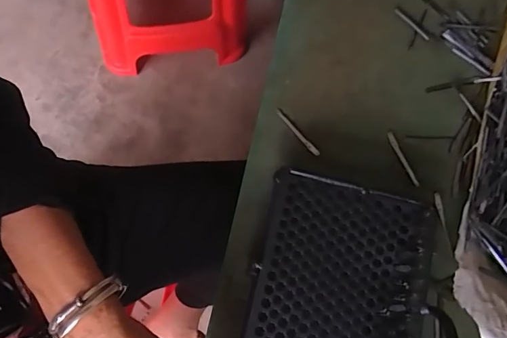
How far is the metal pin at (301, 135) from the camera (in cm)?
45.3
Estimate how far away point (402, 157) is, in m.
0.442
